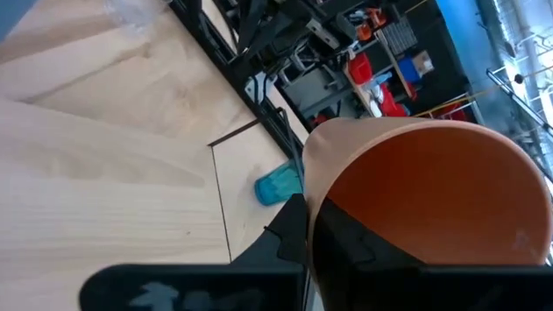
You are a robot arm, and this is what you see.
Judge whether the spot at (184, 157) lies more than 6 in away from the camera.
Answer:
yep
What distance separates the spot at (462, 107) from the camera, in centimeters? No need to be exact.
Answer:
From the viewpoint of this photo, the spot at (462, 107) is 435 cm away.
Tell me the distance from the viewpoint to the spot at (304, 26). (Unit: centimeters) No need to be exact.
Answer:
Looking through the camera, the spot at (304, 26) is about 31 cm away.
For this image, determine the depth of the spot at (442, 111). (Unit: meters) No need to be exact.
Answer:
Relative to the camera, the spot at (442, 111) sits at a depth of 4.35 m.
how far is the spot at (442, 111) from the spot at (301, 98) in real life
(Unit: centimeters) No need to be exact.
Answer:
A string stretched from the spot at (301, 98) to the spot at (442, 111) would measure 261 cm.
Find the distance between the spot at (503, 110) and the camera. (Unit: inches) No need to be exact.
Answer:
The distance between the lens and the spot at (503, 110) is 170 in.
